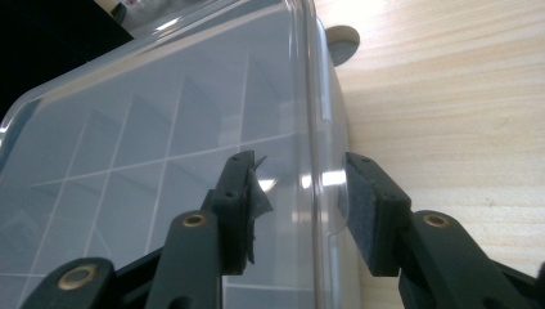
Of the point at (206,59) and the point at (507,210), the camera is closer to the point at (507,210).
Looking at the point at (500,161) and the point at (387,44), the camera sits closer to the point at (500,161).
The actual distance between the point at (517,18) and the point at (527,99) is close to 6 cm.
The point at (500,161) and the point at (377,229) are 14 cm apart.
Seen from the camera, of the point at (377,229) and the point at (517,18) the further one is the point at (517,18).
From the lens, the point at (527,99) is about 17 cm away.
